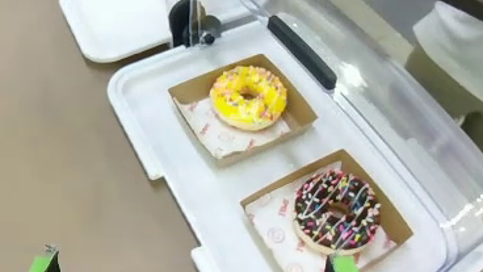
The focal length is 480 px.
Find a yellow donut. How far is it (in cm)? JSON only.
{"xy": [248, 96], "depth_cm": 59.1}
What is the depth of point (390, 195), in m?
0.501
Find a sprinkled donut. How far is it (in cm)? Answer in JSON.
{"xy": [336, 205], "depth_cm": 46.5}
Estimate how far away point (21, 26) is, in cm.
74.6
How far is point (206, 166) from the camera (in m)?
0.549
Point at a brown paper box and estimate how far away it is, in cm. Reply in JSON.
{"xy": [298, 116], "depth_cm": 57.1}
